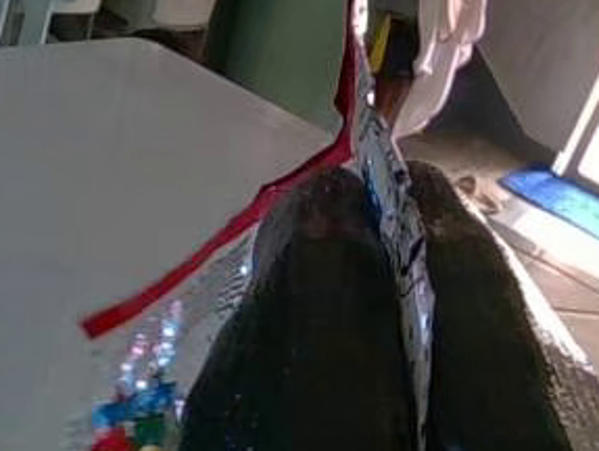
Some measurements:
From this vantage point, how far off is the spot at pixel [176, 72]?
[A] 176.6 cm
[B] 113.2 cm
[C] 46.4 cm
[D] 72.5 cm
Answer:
[D] 72.5 cm
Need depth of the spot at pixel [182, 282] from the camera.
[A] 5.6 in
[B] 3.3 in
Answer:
[A] 5.6 in
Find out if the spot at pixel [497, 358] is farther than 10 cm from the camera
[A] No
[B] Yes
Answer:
[A] No
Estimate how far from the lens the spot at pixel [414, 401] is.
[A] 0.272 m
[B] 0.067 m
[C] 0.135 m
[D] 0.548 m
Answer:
[B] 0.067 m
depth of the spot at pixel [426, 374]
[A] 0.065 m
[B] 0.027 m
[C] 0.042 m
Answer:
[A] 0.065 m
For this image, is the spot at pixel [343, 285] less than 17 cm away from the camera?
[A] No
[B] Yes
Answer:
[B] Yes
